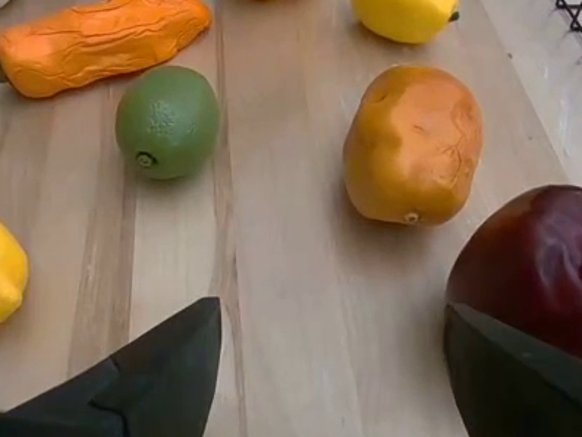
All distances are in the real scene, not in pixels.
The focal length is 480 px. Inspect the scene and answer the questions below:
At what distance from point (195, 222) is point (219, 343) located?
0.446 feet

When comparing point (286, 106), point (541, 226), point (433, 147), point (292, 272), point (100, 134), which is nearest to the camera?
point (541, 226)

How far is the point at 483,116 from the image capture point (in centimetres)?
28.5

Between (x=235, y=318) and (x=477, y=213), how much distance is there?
0.137 m

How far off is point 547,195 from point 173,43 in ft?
0.722

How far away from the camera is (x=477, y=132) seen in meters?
0.214

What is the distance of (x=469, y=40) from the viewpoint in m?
0.322

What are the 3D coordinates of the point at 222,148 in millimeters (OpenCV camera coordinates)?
(-37, -37, 257)

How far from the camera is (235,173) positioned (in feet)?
0.817

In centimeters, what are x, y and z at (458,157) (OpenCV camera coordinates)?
(7.1, -2.6, 20.2)

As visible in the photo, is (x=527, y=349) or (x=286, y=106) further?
(x=286, y=106)

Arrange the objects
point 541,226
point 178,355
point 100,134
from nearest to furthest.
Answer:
point 178,355
point 541,226
point 100,134

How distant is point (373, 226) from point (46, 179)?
165 millimetres

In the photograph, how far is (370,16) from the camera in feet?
0.981

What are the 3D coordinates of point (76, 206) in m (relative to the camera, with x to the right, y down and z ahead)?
(-0.104, -0.006, 0.232)

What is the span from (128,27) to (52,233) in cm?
12.1

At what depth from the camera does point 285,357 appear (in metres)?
0.201

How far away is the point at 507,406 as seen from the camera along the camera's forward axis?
7.8 cm

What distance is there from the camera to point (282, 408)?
7.46 inches

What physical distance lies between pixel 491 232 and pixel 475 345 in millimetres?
87

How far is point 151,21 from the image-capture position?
27.0 cm

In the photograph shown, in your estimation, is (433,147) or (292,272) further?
(292,272)

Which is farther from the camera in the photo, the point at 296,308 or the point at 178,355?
the point at 296,308
